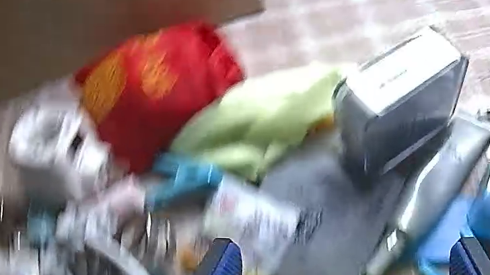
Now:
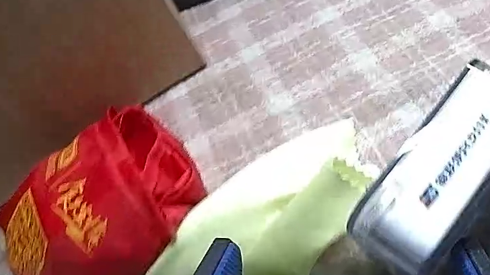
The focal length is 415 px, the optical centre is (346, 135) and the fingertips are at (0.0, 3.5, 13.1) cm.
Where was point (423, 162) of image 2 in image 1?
[381, 69]
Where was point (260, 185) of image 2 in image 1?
[281, 85]
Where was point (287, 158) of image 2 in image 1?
[305, 71]
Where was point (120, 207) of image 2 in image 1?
[187, 74]
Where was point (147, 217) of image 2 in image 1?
[203, 85]
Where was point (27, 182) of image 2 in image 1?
[115, 51]
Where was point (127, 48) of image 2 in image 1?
out of view
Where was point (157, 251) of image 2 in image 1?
[202, 108]
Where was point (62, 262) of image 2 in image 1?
[129, 105]
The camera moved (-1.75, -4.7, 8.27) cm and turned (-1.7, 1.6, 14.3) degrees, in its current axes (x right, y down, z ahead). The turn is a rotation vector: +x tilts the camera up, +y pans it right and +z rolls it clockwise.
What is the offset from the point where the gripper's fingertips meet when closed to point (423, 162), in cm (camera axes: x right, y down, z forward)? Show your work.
Match in image 1: (381, 69)
Lens distortion: small
Corrected for the turn = (381, 69) rotated by (1.7, -1.6, -14.3) degrees = (351, 51)
Parallax in y = 51 - 162 = -111 px
Pixels from centre = 51 - 135 = -84 px
Depth = (focal length × move down - pixels from centre × move ahead) / parallax = (415 × (-4.7) - (-84) × 8.27) / (-111) = (-1950.5 - (-694.68)) / (-111) = -1255.82 / (-111) = 11.3 cm
Right of the camera = (x - centre x) × depth / focal length = (423 - 346) × 11.3 / 415 = 2.1 cm
Down from the camera = (y - centre y) × depth / focal length = (162 - 135) × 11.3 / 415 = 0.7 cm
From the fingertips = (right, down, depth) - fingertips = (2.1, 0.7, 11.3) - (0.0, 3.5, 13.1) = (2.1, -2.8, -1.8) cm
Between the fingers? no
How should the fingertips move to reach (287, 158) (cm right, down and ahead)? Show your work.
Match in image 1: (305, 71)
Lens distortion: small
Corrected for the turn = (305, 71) rotated by (1.7, -1.6, -14.3) degrees = (277, 72)
Parallax in y = 72 - 158 = -86 px
Pixels from centre = 72 - 135 = -63 px
Depth = (focal length × move down - pixels from centre × move ahead) / parallax = (415 × (-4.7) - (-63) × 8.27) / (-86) = (-1950.5 - (-521.01)) / (-86) = -1429.49 / (-86) = 16.6 cm
Right of the camera = (x - centre x) × depth / focal length = (287 - 346) × 16.6 / 415 = -2.4 cm
Down from the camera = (y - centre y) × depth / focal length = (158 - 135) × 16.6 / 415 = 0.9 cm
From the fingertips = (right, down, depth) - fingertips = (-2.4, 0.9, 16.6) - (0.0, 3.5, 13.1) = (-2.4, -2.6, 3.5) cm
Between the fingers? no
